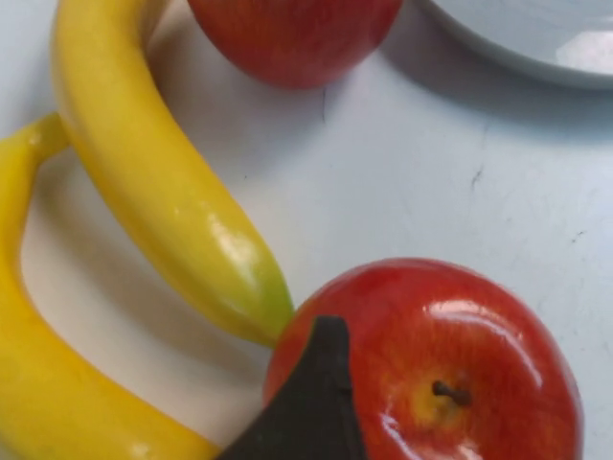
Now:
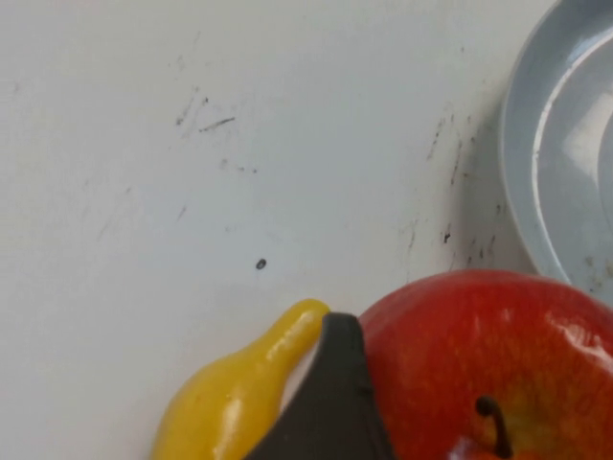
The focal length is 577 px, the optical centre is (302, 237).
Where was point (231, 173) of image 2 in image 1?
out of view
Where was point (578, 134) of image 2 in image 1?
out of view
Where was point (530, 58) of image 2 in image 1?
out of view
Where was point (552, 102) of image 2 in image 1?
out of view
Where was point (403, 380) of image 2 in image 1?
moved
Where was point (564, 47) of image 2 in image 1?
out of view
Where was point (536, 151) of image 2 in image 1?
out of view
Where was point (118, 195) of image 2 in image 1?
out of view
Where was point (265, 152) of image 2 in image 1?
out of view
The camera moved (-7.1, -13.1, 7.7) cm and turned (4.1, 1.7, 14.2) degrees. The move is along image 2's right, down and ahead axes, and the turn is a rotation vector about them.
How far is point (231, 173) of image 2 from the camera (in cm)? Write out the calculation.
Same point in image 1: out of view, so can't triangulate
Depth ≈ 22.1 cm
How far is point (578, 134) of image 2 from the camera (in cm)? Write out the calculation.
Same point in image 1: out of view, so can't triangulate
Depth ≈ 20.1 cm
